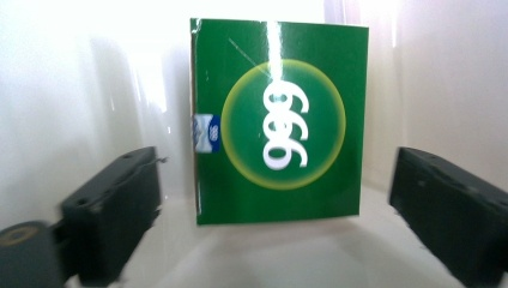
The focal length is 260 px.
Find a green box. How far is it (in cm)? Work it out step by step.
Position in the image: (279, 71)
Endpoints: (279, 22), (279, 220)
Apparent size = 220 - 22 = 198 px
Actual size ≈ 8.9 cm
Distance = focal length · actual size / apparent size = 260 · 8.9 / 198 = 11.7 cm
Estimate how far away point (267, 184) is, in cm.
12.0
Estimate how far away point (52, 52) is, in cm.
16.6
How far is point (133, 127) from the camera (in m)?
0.18
